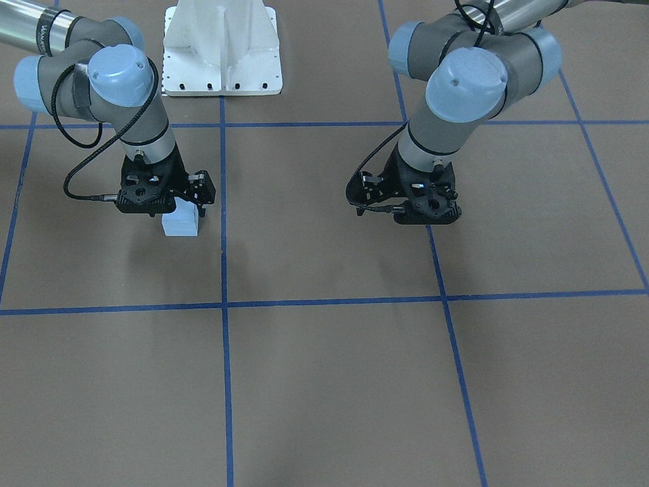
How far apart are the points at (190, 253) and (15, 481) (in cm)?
45.0
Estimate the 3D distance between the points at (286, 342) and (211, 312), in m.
0.143
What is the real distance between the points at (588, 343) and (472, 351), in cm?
21.9
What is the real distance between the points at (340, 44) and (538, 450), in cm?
92.5
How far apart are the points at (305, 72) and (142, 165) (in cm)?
56.8
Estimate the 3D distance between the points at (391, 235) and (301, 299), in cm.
22.8
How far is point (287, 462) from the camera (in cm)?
73.2
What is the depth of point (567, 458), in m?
0.755
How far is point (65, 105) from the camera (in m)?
0.604
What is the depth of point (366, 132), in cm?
101.0
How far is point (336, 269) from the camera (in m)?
0.874
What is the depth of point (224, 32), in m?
0.939
